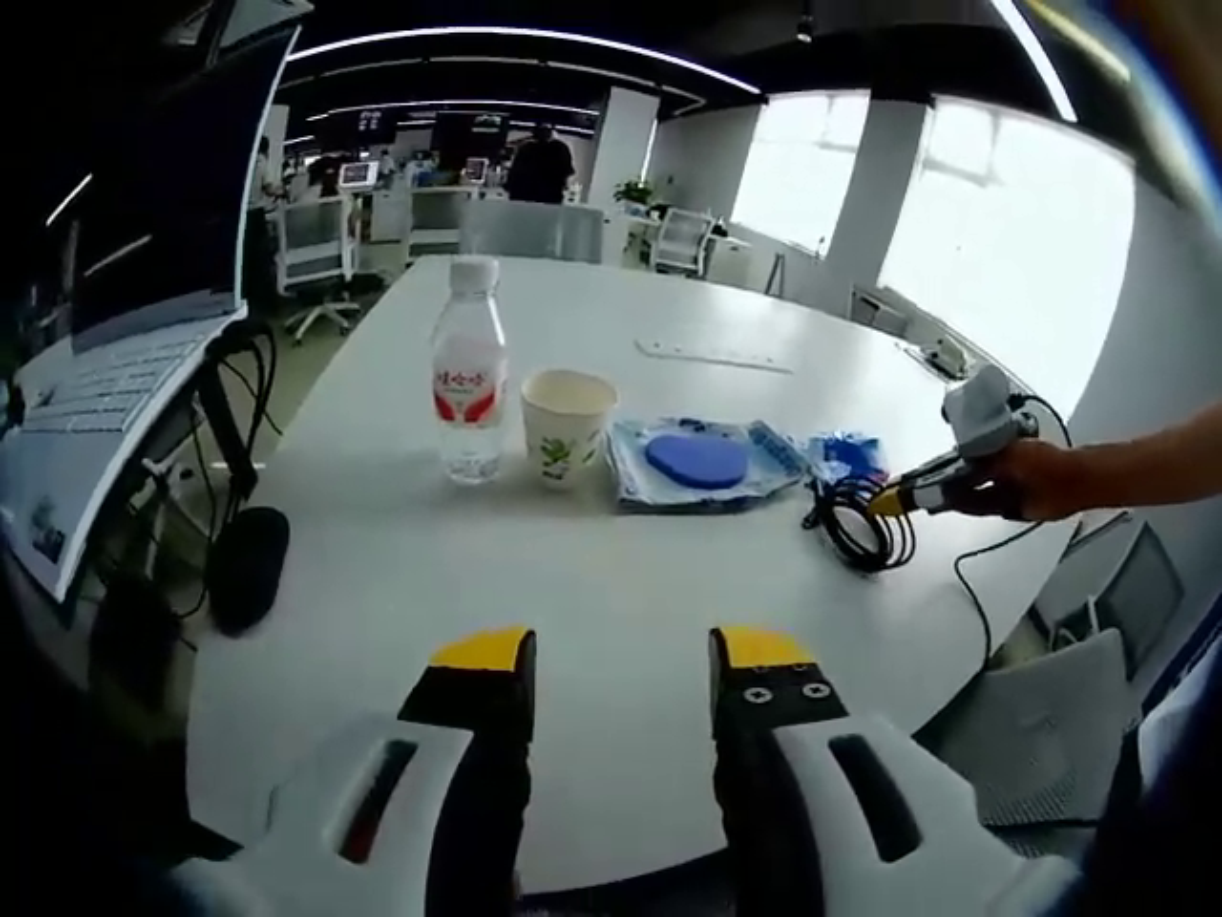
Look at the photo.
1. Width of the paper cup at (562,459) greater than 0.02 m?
Yes.
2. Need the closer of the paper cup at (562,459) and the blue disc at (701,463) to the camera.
paper cup
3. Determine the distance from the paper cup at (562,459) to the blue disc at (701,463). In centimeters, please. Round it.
14
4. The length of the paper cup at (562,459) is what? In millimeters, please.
95
